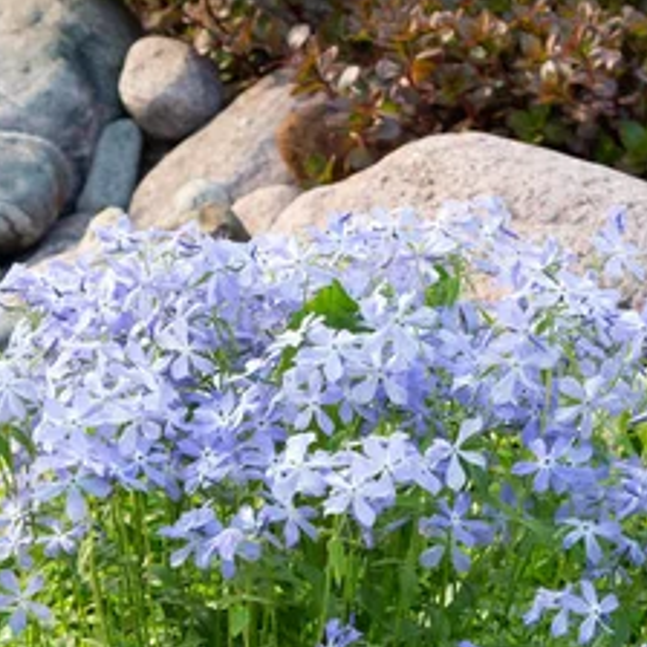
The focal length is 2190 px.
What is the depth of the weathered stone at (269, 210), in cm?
765.2
